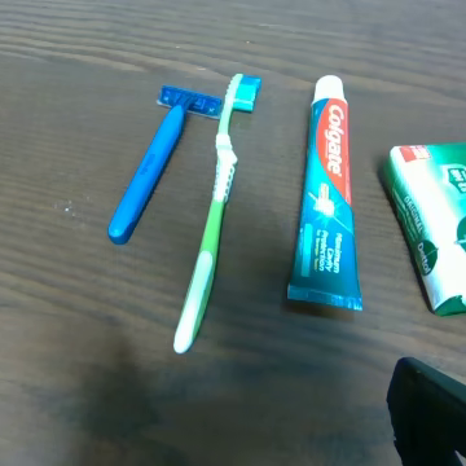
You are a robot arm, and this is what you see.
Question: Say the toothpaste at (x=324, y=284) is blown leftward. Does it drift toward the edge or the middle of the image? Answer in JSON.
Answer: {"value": "the middle"}

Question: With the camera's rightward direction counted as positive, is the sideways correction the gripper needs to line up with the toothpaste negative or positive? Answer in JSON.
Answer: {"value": "positive"}

